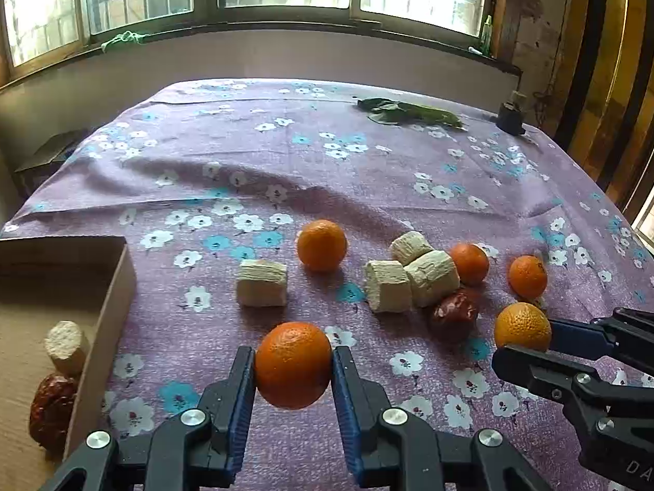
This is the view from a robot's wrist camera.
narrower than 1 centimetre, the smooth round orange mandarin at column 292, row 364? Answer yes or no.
No.

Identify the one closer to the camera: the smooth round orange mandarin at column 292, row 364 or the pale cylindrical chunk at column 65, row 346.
The smooth round orange mandarin.

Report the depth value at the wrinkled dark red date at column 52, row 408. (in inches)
4.8 inches.

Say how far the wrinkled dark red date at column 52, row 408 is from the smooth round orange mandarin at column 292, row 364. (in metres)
0.133 metres.

